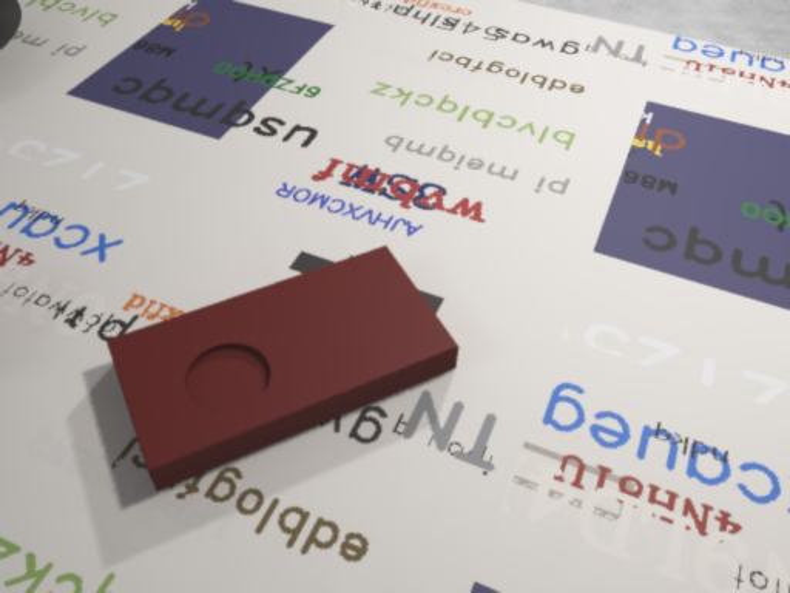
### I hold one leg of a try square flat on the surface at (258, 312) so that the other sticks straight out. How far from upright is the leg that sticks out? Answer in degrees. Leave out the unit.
0

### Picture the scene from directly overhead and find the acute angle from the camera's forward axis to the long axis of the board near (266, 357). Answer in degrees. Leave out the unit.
61

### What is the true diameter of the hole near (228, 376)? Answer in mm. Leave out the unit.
33

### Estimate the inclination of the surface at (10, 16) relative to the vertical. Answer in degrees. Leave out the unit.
63

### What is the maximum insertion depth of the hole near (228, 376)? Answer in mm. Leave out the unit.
3

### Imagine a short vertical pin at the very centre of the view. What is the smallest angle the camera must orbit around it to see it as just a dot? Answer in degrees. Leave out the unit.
42

